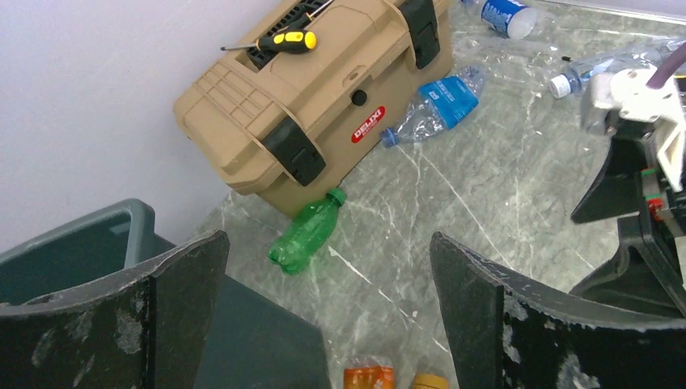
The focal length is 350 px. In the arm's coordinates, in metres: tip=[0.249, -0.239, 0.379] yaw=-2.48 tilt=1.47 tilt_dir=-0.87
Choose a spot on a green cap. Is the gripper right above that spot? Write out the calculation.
Green cap: at (336, 194)
Going straight down, the gripper lands at: (440, 360)
Error right in the image ≈ -0.131 m
Error up in the image ≈ 0.253 m
Image right, in the arm's axes = (cos(yaw), sin(yaw)) = (cos(-2.48), sin(-2.48)) = (-0.789, -0.614)
Image up, in the arm's axes = (-sin(yaw), cos(yaw)) = (0.614, -0.789)
Move = error right * image right + error up * image up = -0.131 * (-0.789, -0.614) + 0.253 * (0.614, -0.789) = (0.259, -0.119) m
Goal = tip + move = (0.249, -0.239) + (0.259, -0.119) = (0.508, -0.358) m
Distance to move = sqrt(0.259^2 + (-0.119)^2) = 0.285 m
Lined up (within 0.02 m)? 0.285 >= 0.02, so no
